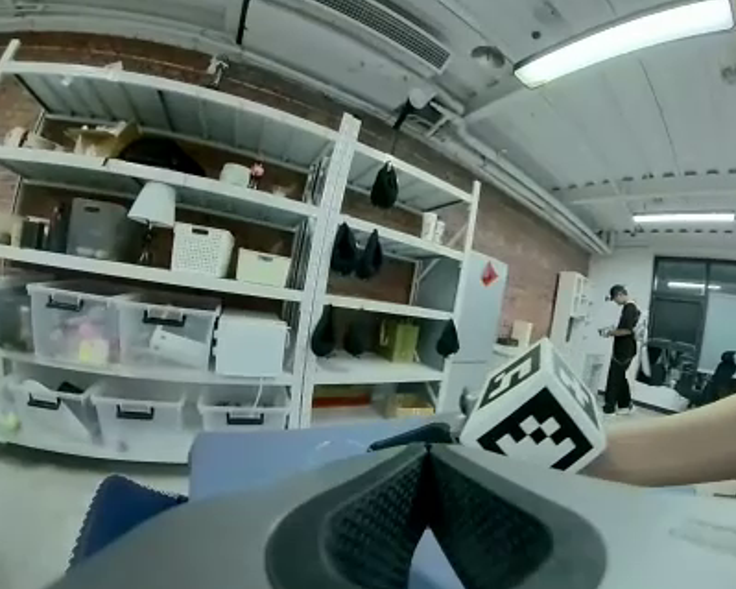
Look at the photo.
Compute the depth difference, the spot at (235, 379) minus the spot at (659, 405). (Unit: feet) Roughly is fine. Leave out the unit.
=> -5
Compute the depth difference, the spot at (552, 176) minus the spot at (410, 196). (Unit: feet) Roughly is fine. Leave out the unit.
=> 2
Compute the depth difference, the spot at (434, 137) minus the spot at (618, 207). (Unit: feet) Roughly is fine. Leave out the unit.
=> -2
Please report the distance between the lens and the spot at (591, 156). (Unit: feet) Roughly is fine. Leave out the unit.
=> 7
